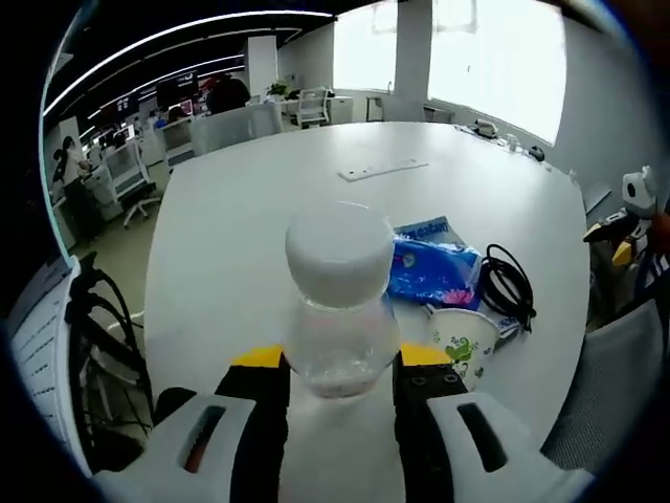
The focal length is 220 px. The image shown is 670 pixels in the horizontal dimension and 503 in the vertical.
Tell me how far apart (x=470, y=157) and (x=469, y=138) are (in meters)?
0.52

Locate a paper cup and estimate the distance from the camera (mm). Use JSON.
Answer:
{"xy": [461, 341], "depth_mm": 146}

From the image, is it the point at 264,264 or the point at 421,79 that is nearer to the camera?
the point at 264,264

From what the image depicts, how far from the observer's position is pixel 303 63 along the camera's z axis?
403.0cm

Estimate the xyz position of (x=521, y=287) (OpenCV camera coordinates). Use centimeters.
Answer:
(25.9, 5.5, 23.7)

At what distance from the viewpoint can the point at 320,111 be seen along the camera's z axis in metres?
2.88

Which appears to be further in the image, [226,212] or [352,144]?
[352,144]

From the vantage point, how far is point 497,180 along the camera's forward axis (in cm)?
56.5

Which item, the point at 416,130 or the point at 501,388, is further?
the point at 416,130

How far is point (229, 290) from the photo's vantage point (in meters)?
0.25

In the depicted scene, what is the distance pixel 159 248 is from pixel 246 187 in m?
0.24

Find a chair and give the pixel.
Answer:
[612, 393]

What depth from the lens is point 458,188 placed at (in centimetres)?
48.2

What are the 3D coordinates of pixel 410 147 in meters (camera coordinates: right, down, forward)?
(0.249, -0.370, 0.713)

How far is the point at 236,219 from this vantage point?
363mm

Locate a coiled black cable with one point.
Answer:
[510,285]

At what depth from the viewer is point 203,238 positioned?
32.4 cm

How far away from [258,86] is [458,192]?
230.53 inches

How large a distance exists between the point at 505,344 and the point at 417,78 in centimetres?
329.2

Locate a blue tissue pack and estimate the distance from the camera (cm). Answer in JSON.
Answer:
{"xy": [434, 270], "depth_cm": 24.3}

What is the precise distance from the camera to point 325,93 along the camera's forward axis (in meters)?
2.74

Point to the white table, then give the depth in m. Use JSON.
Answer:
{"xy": [241, 210], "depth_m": 0.387}

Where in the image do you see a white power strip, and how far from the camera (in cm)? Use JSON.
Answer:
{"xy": [375, 170], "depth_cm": 52.4}
